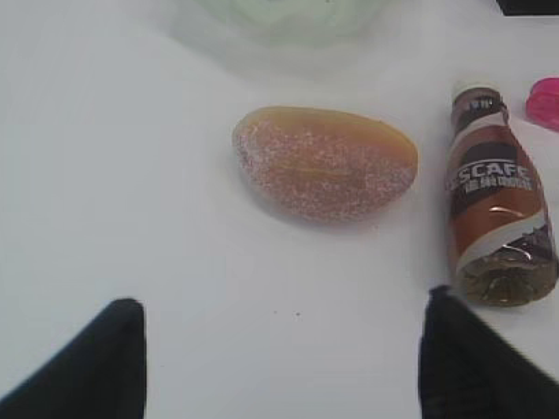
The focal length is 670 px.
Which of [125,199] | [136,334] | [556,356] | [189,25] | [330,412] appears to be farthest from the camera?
[189,25]

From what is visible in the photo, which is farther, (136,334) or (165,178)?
(165,178)

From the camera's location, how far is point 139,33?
523mm

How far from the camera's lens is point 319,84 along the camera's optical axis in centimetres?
50.9

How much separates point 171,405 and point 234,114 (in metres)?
0.212

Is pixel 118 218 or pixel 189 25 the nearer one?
pixel 118 218

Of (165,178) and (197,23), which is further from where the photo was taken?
(197,23)

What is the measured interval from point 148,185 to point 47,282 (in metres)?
0.088

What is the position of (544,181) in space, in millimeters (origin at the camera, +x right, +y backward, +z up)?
(184, -473, 20)

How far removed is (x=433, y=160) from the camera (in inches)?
18.66

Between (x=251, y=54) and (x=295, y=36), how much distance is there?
4.1cm

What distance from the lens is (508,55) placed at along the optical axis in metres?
0.550

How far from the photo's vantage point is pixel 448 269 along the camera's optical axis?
0.423 m

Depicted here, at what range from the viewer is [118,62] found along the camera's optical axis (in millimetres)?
503

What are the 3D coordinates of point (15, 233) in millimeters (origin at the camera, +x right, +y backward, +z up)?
(-159, -408, -14)

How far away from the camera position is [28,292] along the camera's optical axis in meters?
0.387

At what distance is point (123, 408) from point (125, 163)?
354 millimetres

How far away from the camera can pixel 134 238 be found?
1.356ft

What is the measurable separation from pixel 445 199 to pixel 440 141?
0.080 m

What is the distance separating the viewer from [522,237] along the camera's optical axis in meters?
0.372

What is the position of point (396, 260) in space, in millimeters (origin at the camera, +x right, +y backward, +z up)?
(73, -423, -32)

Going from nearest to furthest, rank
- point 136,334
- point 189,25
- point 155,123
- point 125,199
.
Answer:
point 136,334 → point 125,199 → point 155,123 → point 189,25

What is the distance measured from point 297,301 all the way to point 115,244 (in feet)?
0.378
